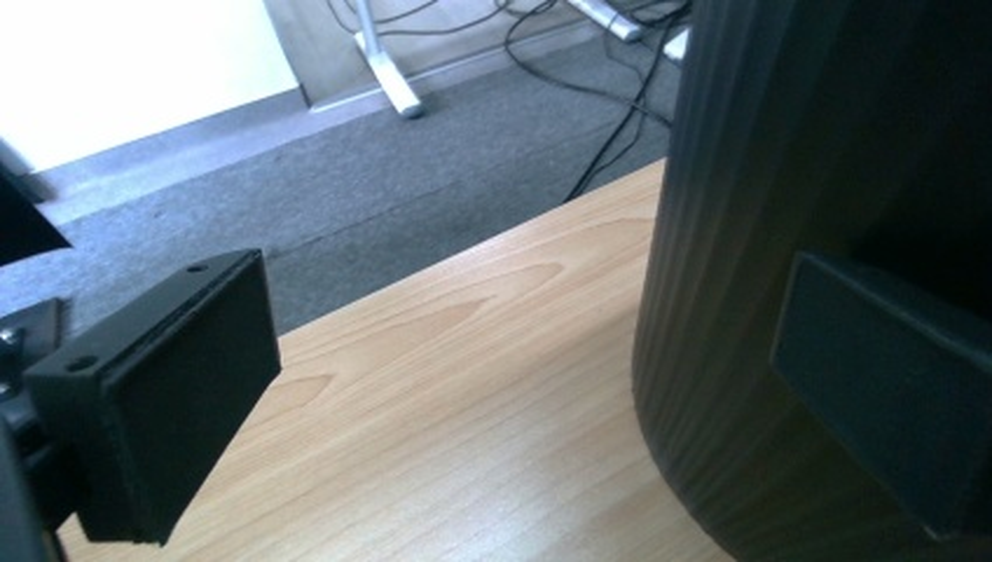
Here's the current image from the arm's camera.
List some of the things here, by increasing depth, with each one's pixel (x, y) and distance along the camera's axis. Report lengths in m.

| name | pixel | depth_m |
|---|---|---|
| white panel | [78, 78] | 1.256 |
| white metal table leg | [398, 92] | 1.461 |
| white metal table leg | [674, 48] | 1.550 |

